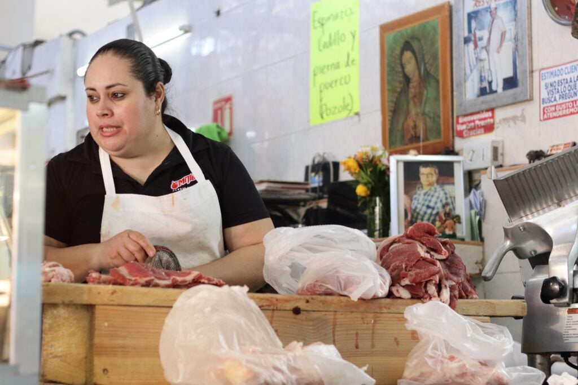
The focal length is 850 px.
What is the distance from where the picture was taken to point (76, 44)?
29.7 feet

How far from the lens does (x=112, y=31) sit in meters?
8.57

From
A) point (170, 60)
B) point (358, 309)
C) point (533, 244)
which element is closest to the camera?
point (358, 309)

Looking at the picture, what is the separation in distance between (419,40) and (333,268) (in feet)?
10.8

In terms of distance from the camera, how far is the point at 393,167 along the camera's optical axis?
194 inches

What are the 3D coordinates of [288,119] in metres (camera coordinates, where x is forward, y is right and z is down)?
(6.58, -0.01, -0.56)

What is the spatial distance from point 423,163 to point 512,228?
1.99m

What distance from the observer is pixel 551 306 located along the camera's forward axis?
2.89m

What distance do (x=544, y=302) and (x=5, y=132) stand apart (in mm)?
2037

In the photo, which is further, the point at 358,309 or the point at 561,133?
the point at 561,133

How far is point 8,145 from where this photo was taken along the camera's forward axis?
4.85 ft

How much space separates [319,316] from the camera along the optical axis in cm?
242

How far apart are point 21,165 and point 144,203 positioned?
167cm

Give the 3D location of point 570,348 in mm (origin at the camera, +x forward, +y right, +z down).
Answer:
(2818, 930, 517)

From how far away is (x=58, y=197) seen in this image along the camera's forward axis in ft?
10.5

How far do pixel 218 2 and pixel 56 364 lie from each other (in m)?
5.76

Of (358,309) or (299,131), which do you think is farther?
(299,131)

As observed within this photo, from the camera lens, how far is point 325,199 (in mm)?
5742

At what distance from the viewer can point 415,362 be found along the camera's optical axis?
243 centimetres

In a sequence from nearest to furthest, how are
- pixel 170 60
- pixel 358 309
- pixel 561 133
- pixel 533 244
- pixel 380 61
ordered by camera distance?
pixel 358 309, pixel 533 244, pixel 561 133, pixel 380 61, pixel 170 60

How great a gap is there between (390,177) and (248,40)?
2569 millimetres

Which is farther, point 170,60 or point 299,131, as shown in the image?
point 170,60

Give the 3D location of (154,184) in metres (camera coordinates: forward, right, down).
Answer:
(3.18, -0.50, -0.03)
